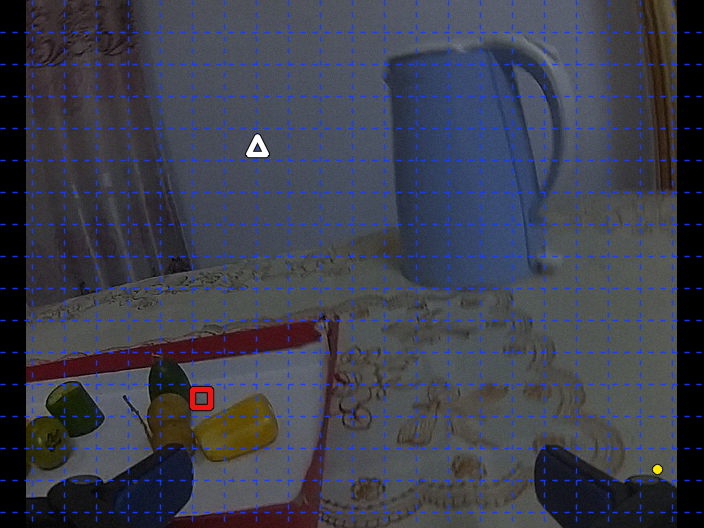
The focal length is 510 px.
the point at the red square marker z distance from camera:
35.3 cm.
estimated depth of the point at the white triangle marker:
129.7 cm.
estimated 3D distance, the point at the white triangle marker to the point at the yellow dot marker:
122.6 cm.
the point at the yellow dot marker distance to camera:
20.7 cm.
